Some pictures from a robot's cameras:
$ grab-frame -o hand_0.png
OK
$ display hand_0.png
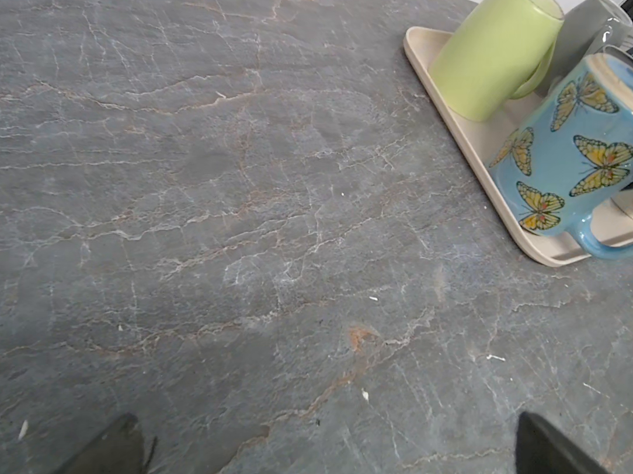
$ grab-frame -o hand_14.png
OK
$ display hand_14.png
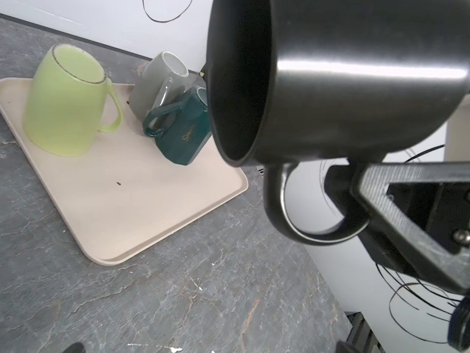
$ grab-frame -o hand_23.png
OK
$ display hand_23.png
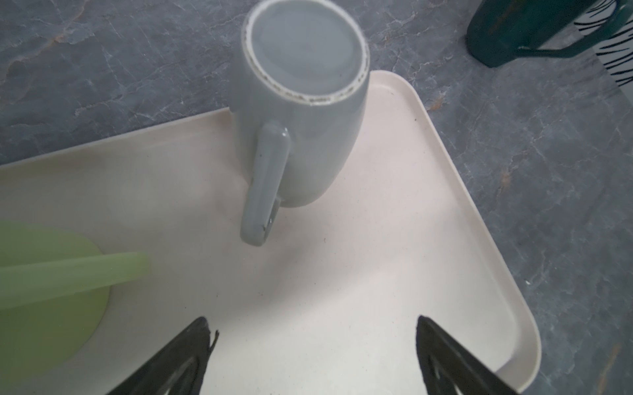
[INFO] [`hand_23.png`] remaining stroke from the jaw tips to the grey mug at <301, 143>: 4 centimetres
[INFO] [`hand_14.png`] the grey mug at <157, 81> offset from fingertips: 9 centimetres left, 7 centimetres up, 40 centimetres forward
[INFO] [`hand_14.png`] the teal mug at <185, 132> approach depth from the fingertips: 37 centimetres
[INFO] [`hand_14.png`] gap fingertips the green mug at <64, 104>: 30 centimetres
